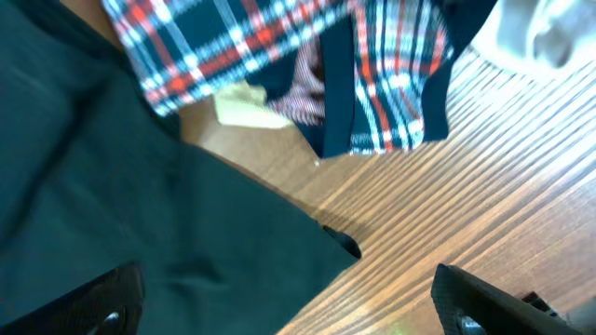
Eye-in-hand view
Question: If this photo were mirrored side-to-side, on which side of centre would the dark fabric seen at 118,196 be: right or left?
Answer: right

Question: To centre the dark fabric seen at 118,196 by extending the frame, which side should I extend, left or right?
Answer: left

